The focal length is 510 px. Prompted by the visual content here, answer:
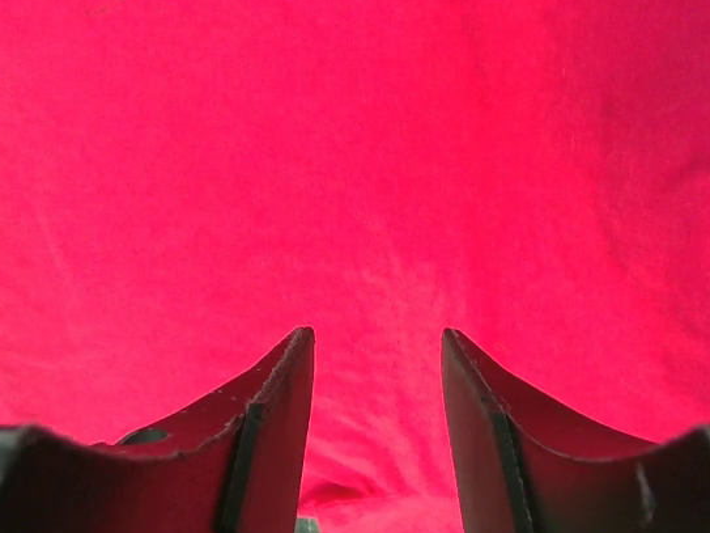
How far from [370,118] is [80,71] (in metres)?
0.168

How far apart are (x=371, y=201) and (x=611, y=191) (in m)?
0.102

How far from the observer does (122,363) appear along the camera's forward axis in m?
0.374

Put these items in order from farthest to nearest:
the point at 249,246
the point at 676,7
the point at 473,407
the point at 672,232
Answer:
1. the point at 249,246
2. the point at 672,232
3. the point at 676,7
4. the point at 473,407

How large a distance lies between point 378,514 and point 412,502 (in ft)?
0.095

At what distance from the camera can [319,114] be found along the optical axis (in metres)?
0.233

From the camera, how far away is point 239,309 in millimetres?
303

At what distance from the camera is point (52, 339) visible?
399 mm

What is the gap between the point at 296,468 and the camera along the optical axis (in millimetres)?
121

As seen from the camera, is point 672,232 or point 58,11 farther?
point 58,11

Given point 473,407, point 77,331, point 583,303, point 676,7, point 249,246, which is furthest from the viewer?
point 77,331

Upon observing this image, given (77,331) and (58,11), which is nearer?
(58,11)

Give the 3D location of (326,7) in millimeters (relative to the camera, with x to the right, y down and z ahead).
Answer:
(-12, -107, 212)

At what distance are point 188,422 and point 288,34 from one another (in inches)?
7.42

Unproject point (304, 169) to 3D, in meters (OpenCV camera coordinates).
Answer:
(-0.024, -0.046, 0.247)

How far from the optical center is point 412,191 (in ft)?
0.751

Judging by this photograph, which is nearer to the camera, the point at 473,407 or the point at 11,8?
the point at 473,407

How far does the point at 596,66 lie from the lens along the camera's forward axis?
0.589 ft

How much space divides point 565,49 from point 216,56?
15.5cm

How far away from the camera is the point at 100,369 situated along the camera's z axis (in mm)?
389

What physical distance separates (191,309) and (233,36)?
16.3cm

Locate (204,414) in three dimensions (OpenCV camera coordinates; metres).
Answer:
(-0.025, 0.025, 0.087)

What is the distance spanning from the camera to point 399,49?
0.678 feet
